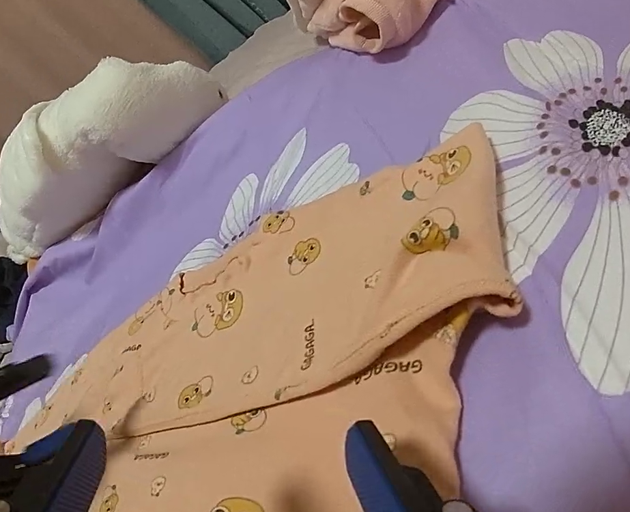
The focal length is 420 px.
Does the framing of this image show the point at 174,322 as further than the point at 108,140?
No

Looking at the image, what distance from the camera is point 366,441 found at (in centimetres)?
10.2

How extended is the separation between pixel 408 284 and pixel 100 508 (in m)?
0.232

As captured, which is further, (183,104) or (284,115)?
(183,104)

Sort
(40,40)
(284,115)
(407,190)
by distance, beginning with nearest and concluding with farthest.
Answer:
(407,190)
(284,115)
(40,40)

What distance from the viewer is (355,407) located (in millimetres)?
161

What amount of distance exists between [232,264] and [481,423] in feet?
0.789

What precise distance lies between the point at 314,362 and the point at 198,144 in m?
0.382

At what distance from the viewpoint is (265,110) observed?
45.2 cm

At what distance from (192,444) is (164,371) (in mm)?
83

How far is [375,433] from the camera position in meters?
0.106

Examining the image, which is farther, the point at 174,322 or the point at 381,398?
the point at 174,322

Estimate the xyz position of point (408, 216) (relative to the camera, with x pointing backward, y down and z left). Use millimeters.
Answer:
(-226, -23, -52)

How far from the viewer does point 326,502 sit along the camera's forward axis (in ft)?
0.447

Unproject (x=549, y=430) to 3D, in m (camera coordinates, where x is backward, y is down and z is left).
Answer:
(-0.112, 0.051, -0.079)

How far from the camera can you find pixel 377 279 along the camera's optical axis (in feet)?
0.640

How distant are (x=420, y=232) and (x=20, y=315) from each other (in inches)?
27.82

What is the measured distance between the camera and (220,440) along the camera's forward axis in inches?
7.71

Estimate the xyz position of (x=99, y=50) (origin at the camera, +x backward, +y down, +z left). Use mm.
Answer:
(-1116, -701, 647)

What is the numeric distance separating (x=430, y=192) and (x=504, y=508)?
0.161m

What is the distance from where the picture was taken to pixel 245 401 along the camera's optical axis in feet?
0.665

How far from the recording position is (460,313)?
0.153m

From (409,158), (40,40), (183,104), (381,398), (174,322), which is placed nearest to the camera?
(381,398)
